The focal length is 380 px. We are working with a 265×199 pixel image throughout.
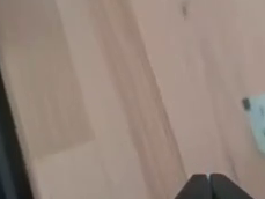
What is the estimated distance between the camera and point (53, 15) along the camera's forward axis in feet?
0.820

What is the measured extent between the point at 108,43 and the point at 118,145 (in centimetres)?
6.2

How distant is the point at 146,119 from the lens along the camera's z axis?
0.218 m

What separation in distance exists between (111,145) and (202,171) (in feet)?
0.184

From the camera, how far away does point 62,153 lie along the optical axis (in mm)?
230

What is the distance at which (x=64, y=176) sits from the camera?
22.7cm

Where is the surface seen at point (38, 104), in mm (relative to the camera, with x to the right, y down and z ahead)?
(-57, 4, 241)

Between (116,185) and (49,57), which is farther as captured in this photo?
(49,57)

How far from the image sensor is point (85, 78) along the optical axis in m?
0.235

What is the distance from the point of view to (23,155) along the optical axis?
0.238m

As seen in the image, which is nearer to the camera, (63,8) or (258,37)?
(258,37)

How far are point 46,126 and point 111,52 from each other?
60 millimetres

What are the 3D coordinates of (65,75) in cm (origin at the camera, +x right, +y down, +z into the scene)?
(-4.1, -1.4, 23.9)

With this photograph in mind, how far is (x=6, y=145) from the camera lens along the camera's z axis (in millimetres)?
238

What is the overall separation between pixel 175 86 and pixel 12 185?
4.51 inches

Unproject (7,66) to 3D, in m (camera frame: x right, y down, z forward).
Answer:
(-0.079, -0.020, 0.253)

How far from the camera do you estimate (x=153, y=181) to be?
210mm

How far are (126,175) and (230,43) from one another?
0.315ft

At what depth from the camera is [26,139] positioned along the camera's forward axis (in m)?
0.240
